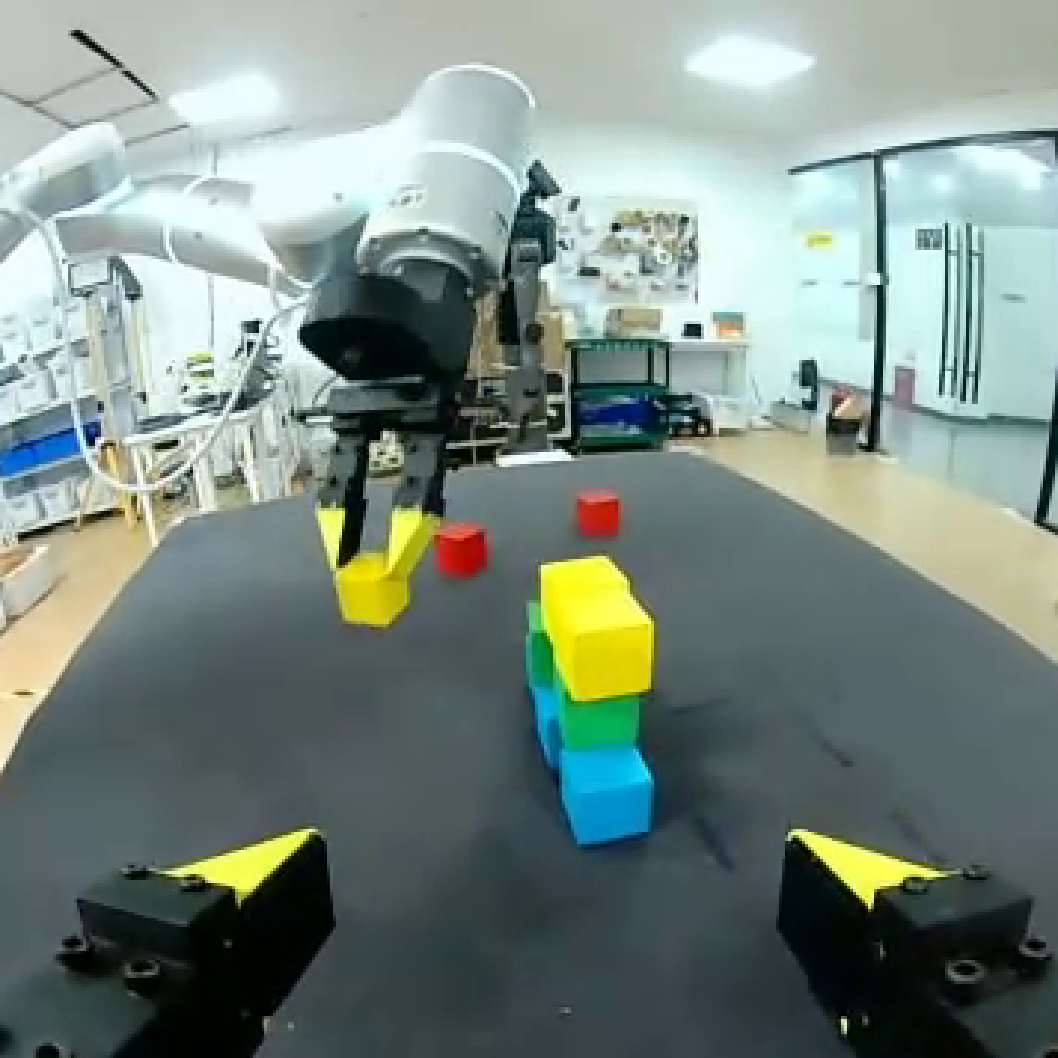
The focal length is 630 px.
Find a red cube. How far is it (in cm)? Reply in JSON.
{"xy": [601, 509], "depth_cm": 54.5}
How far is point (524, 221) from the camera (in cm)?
217.0
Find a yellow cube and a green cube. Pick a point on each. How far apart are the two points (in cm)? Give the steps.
Yellow cube: pixel (370, 595), depth ≈ 32.8 cm
Green cube: pixel (589, 723), depth ≈ 24.3 cm
Gap across the image ≈ 12.9 cm
Depth gap = 32.8 - 24.3 = 8.5 cm
Total distance = √(gap across the image² + depth gap²) = √(12.9² + 8.5²) = 15.4 cm
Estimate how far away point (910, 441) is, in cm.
378.0
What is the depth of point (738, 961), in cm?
18.7
